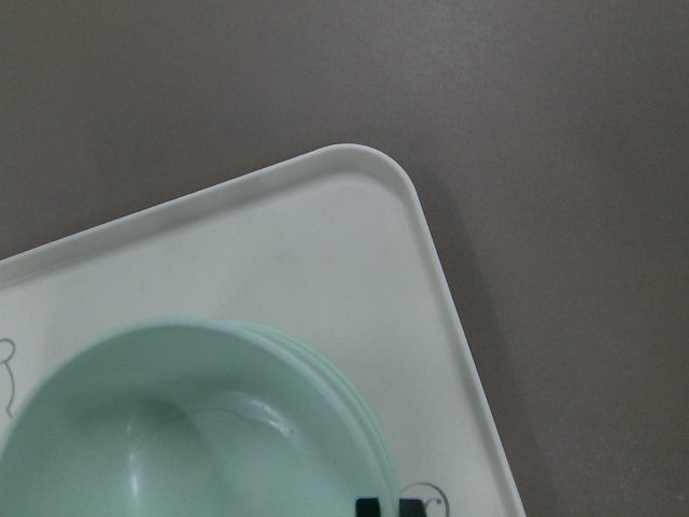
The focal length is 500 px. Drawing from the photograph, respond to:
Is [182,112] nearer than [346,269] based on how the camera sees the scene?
No

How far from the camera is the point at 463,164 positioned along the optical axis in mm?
237

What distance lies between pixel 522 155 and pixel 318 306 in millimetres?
119

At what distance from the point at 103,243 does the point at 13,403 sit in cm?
9.3

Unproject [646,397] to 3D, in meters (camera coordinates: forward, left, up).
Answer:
(0.215, -0.130, -0.061)

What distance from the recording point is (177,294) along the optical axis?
0.806 ft

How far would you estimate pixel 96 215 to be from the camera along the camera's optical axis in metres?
0.259

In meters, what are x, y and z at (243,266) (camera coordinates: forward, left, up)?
(0.243, 0.050, -0.005)

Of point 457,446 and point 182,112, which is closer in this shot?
point 457,446

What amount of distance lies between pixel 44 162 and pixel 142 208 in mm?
63

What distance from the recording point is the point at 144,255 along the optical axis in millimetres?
250

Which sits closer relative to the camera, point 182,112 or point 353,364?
point 353,364

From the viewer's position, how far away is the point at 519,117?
0.773ft

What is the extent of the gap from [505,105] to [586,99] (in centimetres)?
3.7

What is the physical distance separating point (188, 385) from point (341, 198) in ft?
0.356

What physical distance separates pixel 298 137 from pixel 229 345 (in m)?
0.109

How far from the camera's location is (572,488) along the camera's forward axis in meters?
0.215

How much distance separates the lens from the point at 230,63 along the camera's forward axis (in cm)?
25.8

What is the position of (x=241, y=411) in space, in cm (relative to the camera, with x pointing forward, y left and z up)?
(21.6, 4.5, -6.7)

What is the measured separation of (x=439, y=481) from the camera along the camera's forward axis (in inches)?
8.68

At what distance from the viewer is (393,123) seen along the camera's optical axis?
0.243 metres
